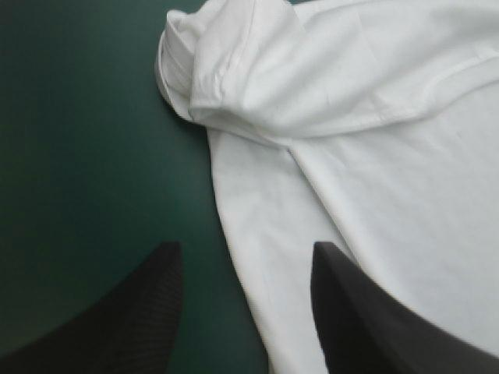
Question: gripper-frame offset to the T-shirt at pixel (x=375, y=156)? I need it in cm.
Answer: Using the gripper's own axes, the move from the fingertips to the T-shirt at pixel (x=375, y=156) is 10.1 cm to the right, 2.7 cm down and 18.5 cm forward.

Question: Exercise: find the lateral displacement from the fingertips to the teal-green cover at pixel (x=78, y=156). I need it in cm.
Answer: It's 11.9 cm to the left.

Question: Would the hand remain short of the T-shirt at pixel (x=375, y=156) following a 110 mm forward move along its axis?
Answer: yes

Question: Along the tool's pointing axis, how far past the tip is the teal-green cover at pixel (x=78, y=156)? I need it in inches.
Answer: The teal-green cover at pixel (x=78, y=156) is 6.3 in ahead.

